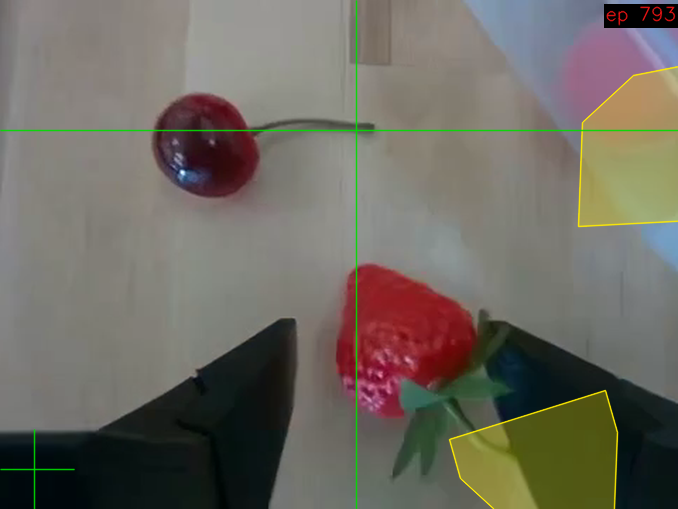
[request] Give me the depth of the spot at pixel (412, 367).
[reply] 11.6 cm
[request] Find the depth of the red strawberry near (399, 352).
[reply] 11.8 cm
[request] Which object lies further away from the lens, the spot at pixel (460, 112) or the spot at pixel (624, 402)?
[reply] the spot at pixel (460, 112)
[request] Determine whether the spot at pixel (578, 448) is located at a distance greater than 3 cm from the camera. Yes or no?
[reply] yes
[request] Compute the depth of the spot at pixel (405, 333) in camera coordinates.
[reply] 11.8 cm
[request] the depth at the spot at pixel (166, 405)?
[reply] 6.5 cm
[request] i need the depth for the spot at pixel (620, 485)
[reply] 6.0 cm
